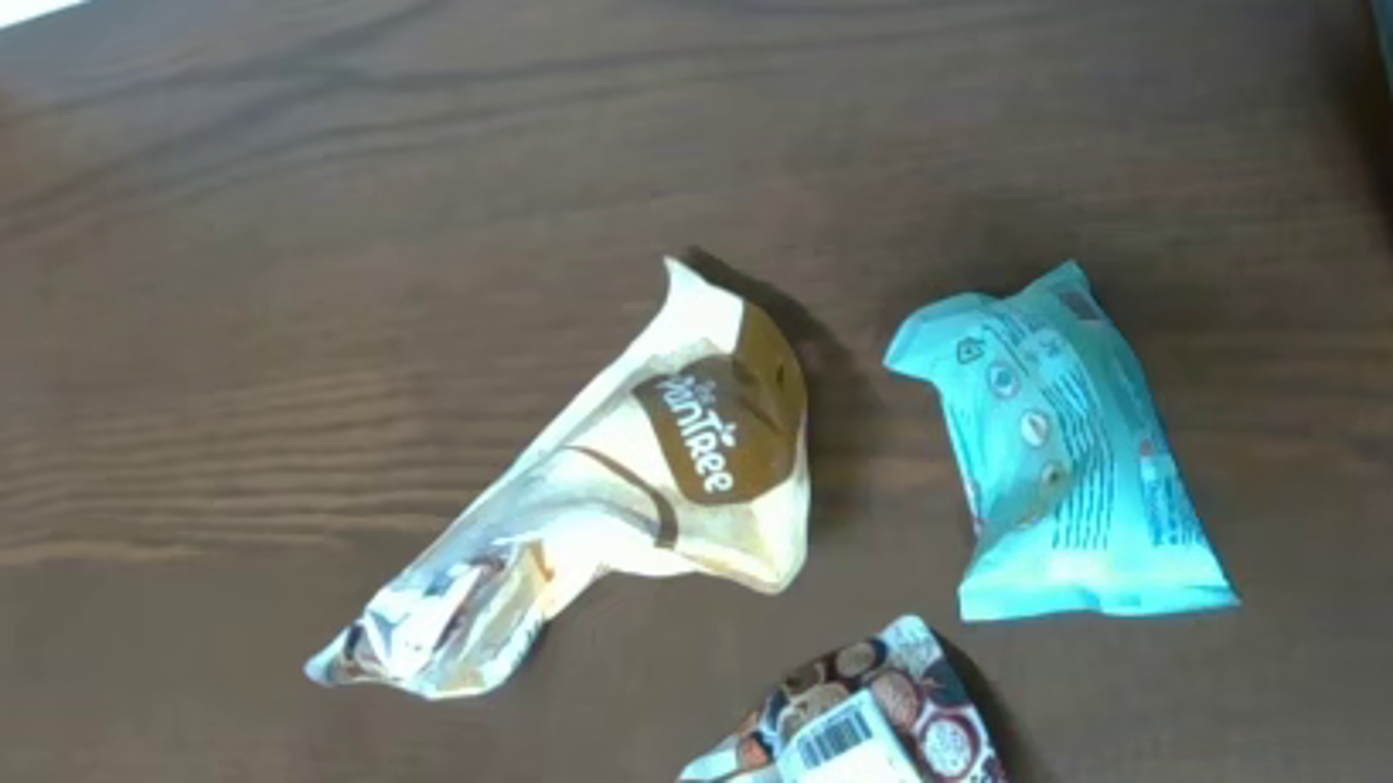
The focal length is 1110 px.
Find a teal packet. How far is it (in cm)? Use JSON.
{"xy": [1094, 542], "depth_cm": 32.7}
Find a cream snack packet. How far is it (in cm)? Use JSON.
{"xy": [655, 488], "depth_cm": 37.3}
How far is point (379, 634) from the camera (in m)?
0.38
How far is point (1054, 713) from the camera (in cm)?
35.2
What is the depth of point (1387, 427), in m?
0.34
